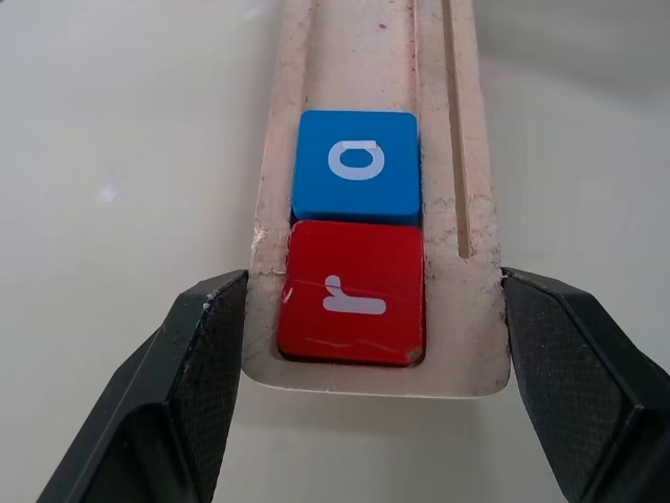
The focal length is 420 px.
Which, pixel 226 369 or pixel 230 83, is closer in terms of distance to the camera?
pixel 226 369

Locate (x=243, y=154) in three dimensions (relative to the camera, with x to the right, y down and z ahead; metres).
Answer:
(-0.027, -0.030, 0.125)

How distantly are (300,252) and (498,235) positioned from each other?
0.053m

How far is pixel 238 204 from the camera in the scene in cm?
11.9

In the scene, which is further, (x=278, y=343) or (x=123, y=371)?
(x=278, y=343)

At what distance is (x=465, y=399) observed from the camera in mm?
95

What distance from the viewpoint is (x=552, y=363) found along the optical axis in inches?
2.97

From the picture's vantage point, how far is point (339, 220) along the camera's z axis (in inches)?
4.02

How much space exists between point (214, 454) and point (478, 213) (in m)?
0.082

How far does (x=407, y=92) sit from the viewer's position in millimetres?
126

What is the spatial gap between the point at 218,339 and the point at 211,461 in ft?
0.069

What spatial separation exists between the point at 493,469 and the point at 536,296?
4.0cm

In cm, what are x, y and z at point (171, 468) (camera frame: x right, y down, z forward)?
(-2.5, 3.3, 6.2)

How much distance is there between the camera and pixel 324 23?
13.7 cm

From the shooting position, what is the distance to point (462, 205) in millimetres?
108

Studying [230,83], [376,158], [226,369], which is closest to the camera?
[226,369]

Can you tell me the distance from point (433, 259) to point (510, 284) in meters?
0.019

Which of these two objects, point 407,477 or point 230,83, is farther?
point 230,83

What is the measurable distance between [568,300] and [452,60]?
85 mm

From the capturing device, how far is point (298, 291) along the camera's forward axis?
9.5 cm

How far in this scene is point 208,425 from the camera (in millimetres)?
71

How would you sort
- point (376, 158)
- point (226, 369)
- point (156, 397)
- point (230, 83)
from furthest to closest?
point (230, 83) > point (376, 158) > point (226, 369) > point (156, 397)

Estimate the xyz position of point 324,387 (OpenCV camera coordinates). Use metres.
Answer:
(-0.002, 0.029, 0.090)
